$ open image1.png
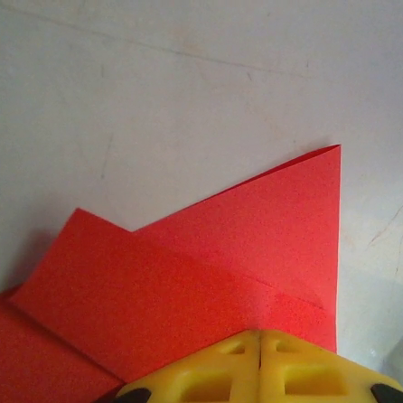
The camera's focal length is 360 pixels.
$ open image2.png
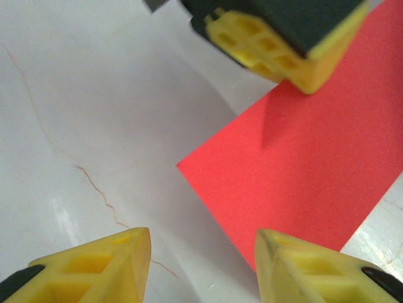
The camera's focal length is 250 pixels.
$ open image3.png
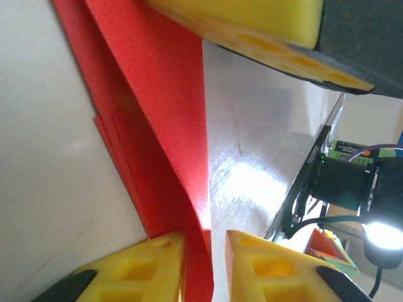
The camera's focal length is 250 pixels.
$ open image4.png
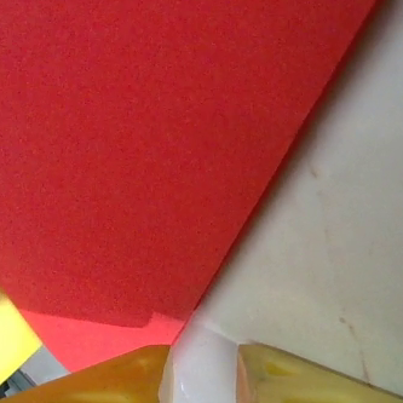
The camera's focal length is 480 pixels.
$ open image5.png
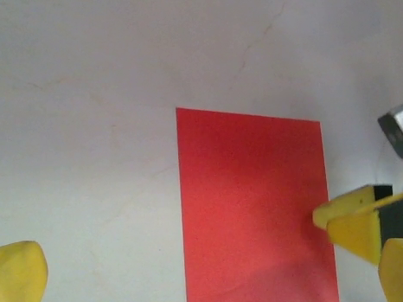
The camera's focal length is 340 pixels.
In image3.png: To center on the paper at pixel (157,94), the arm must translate left.
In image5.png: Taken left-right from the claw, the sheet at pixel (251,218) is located 3.6 centimeters right.
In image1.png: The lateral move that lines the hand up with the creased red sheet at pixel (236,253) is 0.6 centimeters left.
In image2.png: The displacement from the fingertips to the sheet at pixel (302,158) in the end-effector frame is 4.9 centimeters right, 1.4 centimeters up and 3.9 centimeters forward.
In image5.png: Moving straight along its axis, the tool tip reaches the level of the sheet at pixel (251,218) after 16.1 centimeters.
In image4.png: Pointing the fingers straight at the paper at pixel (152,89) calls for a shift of 0.8 centimeters left and 5.6 centimeters up.
